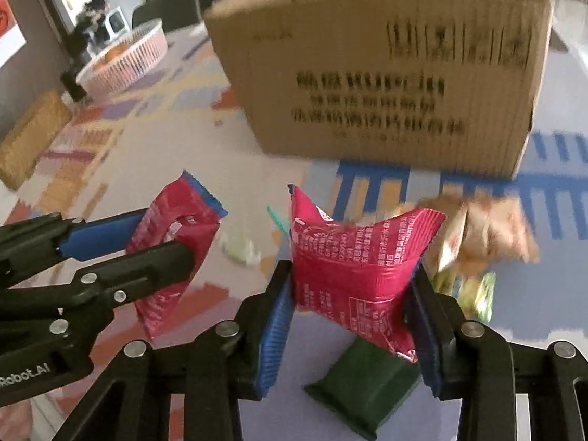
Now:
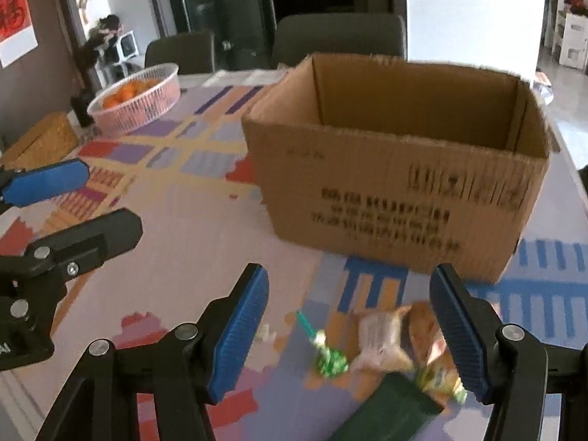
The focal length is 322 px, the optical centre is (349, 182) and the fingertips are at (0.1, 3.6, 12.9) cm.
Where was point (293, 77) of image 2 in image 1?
out of view
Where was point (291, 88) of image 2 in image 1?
out of view
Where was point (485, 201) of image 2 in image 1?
[484, 58]
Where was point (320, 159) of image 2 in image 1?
[288, 38]
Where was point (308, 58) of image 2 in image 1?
out of view
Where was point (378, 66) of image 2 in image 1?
out of view
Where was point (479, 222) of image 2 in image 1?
[481, 88]
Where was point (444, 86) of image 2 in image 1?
out of view
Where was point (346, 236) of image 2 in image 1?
[333, 133]
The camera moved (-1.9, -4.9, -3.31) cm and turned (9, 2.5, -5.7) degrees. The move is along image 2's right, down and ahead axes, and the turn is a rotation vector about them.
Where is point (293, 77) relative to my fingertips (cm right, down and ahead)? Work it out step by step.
Same point in image 1: out of view, so can't triangulate
Depth: about 30.7 cm
Right of the camera: about -5.5 cm
Down from the camera: about -10.5 cm
From the fingertips = (right, down, depth) - fingertips = (-5.5, -10.5, 30.7) - (0.1, 3.6, 12.9) = (-5.6, -14.1, 17.8) cm
Would the fingertips close on that exact spot? no
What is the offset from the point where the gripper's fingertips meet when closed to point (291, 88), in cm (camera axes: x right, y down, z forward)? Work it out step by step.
Same point in image 1: out of view, so can't triangulate
Depth: about 30.6 cm
Right of the camera: about -5.8 cm
Down from the camera: about -9.3 cm
From the fingertips = (right, down, depth) - fingertips = (-5.8, -9.3, 30.6) - (0.1, 3.6, 12.9) = (-5.9, -12.9, 17.7) cm
Would the fingertips close on that exact spot? no
